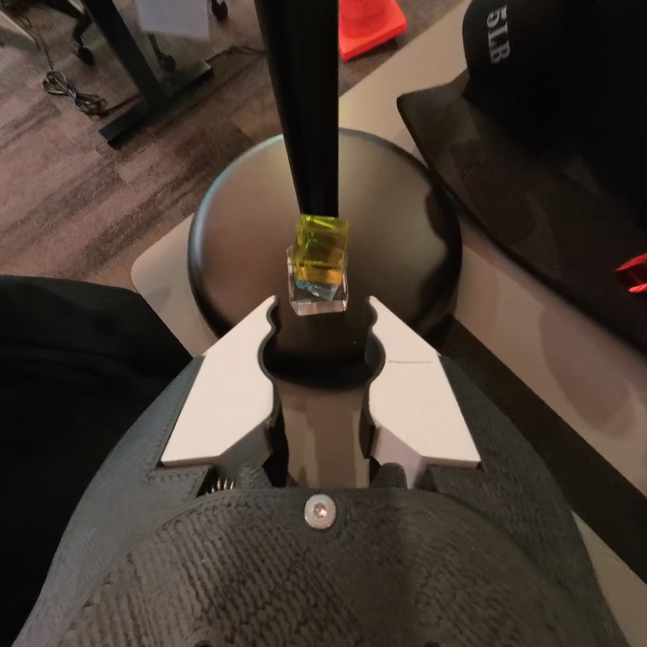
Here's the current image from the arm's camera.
Depth ordering question: the spot at 597,294 in front of the spot at 237,15 relative to the camera?
Answer:
Yep.
What's the camera depth reading for the spot at 58,467? Report lengths in inches. Number only.
Answer:
6.4
Estimate depth: the spot at 341,227. Report lengths in inches. Number only.
Answer:
5.2
Which of the spot at 192,334 and the spot at 198,472 is the camera farther from?
Answer:
spot at 192,334
How far off is the spot at 549,182 from whoever took this picture? Report lengths in inches. Number only.
Answer:
10.3
The spot at 597,294 is how far from the spot at 58,467? Report lengths in inches. Number only.
Answer:
16.3
what's the real distance the spot at 549,182 to the spot at 192,334
Report lengths in inches. Number only.
Answer:
14.4
